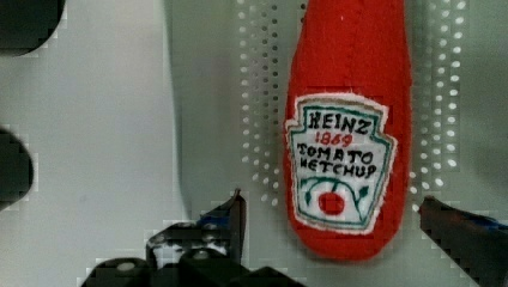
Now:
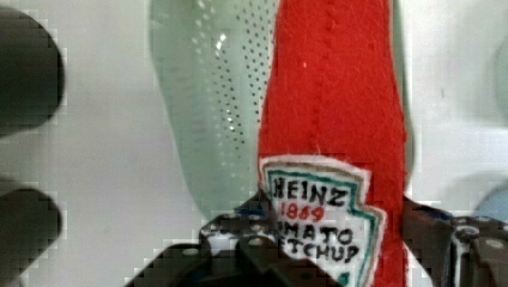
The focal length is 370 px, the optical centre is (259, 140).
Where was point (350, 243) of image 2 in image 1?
moved
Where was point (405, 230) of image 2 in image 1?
moved
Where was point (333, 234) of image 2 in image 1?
moved
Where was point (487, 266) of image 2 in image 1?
on the gripper
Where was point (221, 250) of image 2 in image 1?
moved
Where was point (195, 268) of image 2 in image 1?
on the gripper
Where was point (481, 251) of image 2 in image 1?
on the gripper
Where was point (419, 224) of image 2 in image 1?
on the gripper
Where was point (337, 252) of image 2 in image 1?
moved
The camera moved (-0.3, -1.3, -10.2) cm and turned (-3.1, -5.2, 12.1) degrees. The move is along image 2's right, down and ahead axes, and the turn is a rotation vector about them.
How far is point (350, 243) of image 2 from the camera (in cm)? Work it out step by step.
Same point in image 1: it moved, so can't triangulate
Depth ~ 13.8 cm
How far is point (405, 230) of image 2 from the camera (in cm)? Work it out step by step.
Same point in image 1: it moved, so can't triangulate
Depth ~ 15.0 cm
